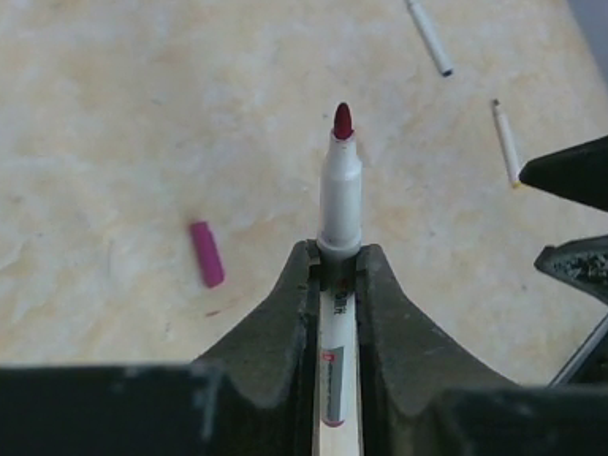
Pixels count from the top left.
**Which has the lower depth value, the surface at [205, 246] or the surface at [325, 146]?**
The surface at [205, 246].

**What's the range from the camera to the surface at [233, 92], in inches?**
17.1in.

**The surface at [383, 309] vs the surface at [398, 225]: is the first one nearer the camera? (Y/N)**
Y.

